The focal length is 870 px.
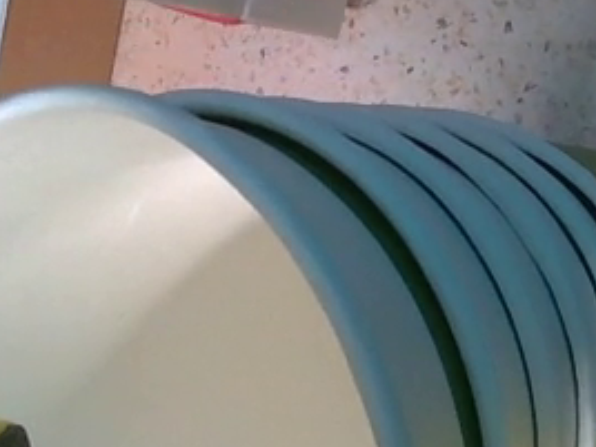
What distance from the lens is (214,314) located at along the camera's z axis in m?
0.16

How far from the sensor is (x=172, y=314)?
156 mm

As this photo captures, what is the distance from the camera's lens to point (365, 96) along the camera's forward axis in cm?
29.0

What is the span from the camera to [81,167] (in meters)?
0.12

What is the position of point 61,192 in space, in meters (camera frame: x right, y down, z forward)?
(-0.034, -0.005, 0.126)

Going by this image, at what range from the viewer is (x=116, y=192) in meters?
0.13

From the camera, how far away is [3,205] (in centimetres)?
12.2

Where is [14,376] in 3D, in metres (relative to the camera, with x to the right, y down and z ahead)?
(-0.045, 0.024, 0.141)

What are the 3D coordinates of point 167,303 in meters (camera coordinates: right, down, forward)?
(-0.023, 0.014, 0.155)

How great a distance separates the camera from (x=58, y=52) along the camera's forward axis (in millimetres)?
336

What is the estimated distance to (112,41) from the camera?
14.02 inches

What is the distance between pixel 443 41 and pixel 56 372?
0.17m

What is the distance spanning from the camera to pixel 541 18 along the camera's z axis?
252mm
